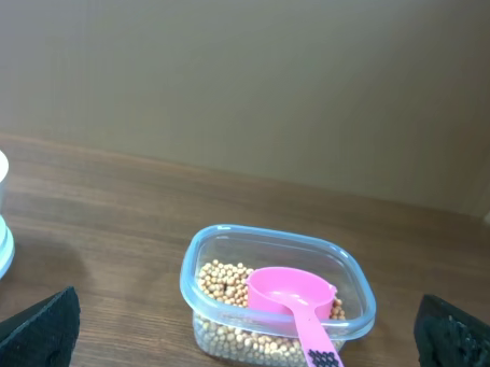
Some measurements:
With the gripper as reference, the pink plastic scoop sits to the right.
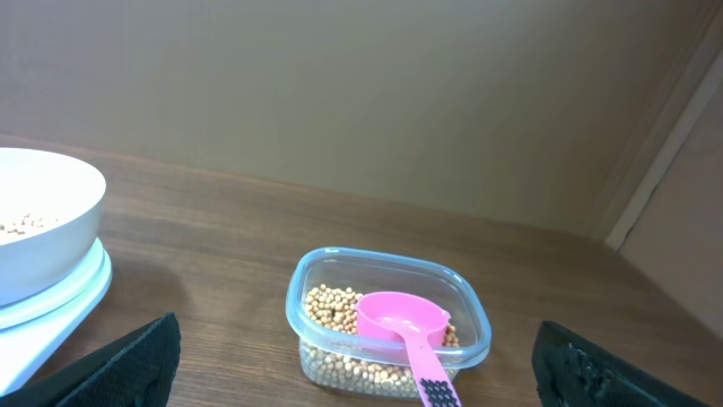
With the gripper as reference, the round white bowl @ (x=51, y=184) sits to the left.
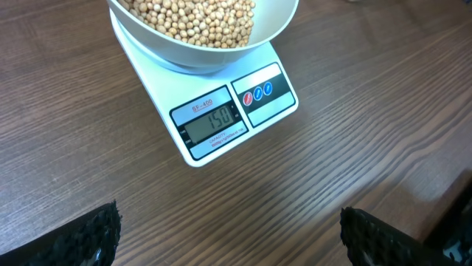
With the gripper as reference, the white scale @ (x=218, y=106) sits to the left.
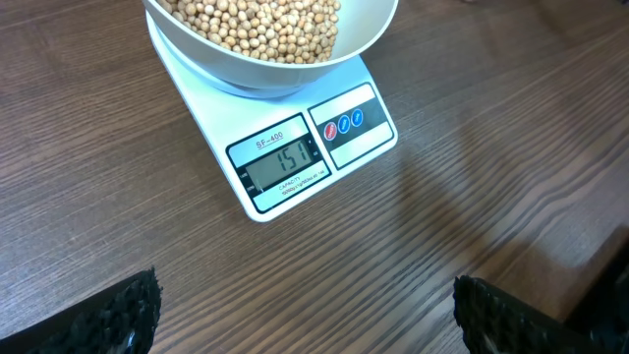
With the gripper as reference, the white scale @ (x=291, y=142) sits to the left.
